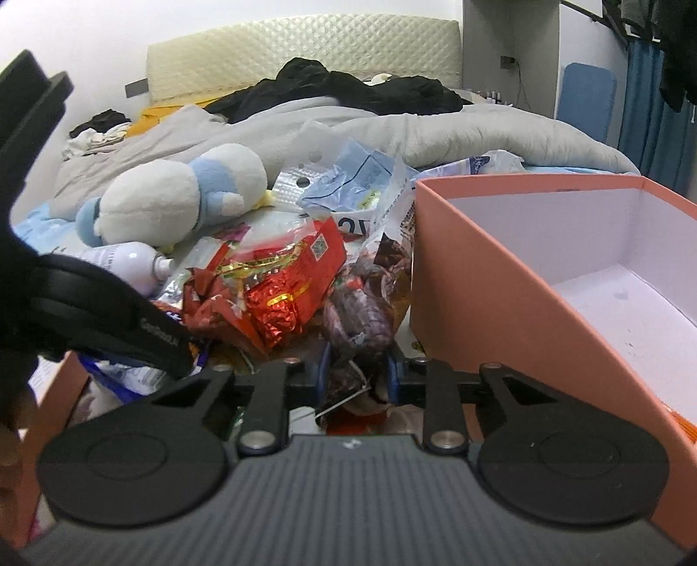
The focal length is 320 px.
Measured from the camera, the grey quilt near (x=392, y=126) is 54 centimeters away.
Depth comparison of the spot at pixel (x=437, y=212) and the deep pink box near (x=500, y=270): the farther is the spot at pixel (x=437, y=212).
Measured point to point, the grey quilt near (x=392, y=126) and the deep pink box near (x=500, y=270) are 49 centimeters apart.
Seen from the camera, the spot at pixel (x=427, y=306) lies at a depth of 21 centimeters.
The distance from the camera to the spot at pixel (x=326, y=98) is 69 centimeters.
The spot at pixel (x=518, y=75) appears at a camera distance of 157 centimeters.
